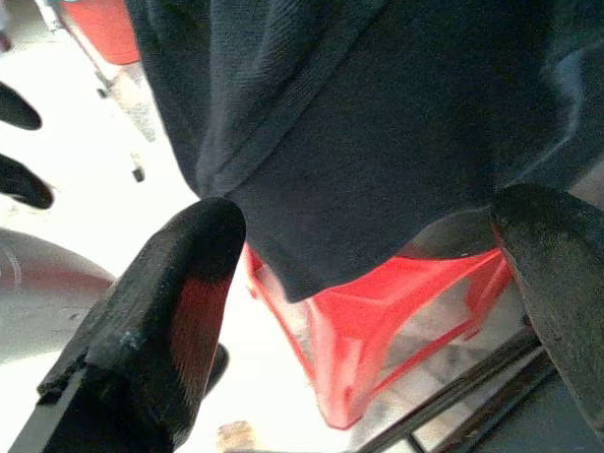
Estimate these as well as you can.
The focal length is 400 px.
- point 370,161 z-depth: 111 millimetres
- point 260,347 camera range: 749 millimetres
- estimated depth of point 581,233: 72 millimetres
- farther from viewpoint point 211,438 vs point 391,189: point 211,438
